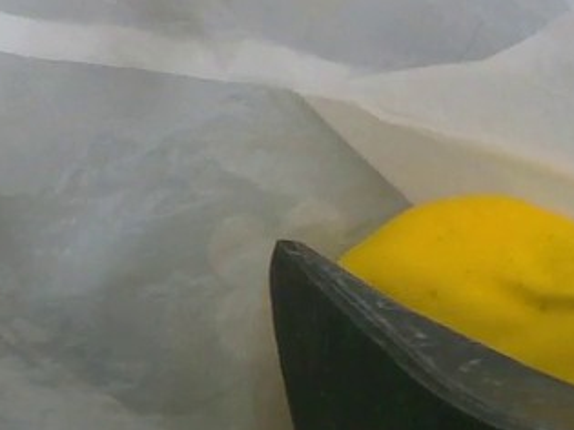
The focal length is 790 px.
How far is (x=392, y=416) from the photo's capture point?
9.6 centimetres

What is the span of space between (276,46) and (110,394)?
0.087 meters

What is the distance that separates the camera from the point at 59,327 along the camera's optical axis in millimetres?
156

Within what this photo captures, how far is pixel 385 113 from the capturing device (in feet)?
0.629

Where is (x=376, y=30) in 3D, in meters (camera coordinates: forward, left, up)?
(0.197, -0.020, 0.045)

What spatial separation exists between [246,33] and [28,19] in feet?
0.168

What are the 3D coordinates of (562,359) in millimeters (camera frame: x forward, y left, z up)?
(158, -48, -26)

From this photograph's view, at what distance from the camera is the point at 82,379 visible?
15.7 cm

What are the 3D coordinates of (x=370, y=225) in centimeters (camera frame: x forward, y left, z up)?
(19.0, -1.8, -0.2)

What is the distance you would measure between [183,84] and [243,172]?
24 mm

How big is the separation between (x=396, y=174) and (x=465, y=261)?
3.9 centimetres

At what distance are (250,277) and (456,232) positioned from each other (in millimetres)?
43

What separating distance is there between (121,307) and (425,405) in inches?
3.53

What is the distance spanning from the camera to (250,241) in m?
0.177

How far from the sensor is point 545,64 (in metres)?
0.208

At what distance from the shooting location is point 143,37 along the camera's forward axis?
0.173m

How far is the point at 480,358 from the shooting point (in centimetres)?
9.9

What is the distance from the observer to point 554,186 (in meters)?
0.199
